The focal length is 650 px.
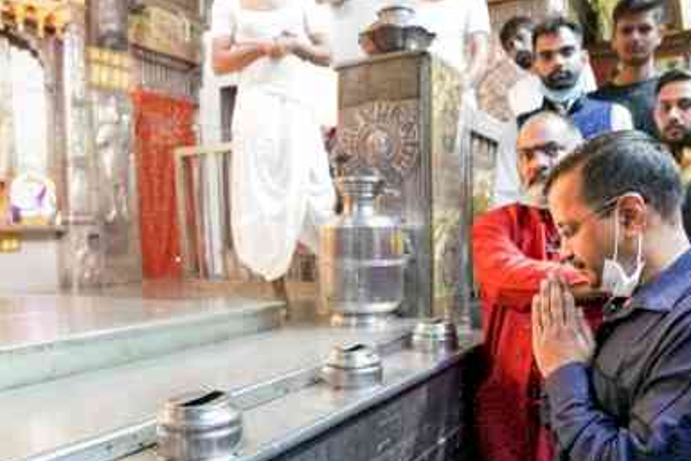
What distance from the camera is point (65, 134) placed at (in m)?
8.61

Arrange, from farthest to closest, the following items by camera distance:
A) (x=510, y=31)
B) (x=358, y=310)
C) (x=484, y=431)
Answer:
(x=510, y=31) > (x=358, y=310) > (x=484, y=431)

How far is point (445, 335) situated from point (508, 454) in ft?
1.64

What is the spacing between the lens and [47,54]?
863cm

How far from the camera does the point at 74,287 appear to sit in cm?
851

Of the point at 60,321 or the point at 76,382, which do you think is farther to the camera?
the point at 60,321

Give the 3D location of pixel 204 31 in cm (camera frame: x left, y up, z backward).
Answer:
(214, 301, -1053)

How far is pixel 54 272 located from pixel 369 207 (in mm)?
6726

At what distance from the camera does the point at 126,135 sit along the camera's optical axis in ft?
30.4

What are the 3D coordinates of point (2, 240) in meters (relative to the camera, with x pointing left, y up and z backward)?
(4.07, -0.16, -8.04)

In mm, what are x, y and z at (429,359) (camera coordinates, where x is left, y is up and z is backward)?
(-305, -469, -2292)

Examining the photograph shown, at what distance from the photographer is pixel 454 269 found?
3235 mm

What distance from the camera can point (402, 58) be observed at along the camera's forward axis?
3.07 meters

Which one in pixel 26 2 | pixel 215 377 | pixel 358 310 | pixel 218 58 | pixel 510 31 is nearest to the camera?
pixel 215 377

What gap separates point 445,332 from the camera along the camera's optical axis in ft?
8.13

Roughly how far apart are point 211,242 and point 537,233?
15.6 feet

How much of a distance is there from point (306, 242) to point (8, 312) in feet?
5.23

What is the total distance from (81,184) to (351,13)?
4194mm

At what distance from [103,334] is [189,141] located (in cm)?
780

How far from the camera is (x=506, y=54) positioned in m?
5.06

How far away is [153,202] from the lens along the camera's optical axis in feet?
29.0

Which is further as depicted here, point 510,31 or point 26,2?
point 26,2

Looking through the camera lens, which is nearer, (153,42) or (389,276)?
(389,276)
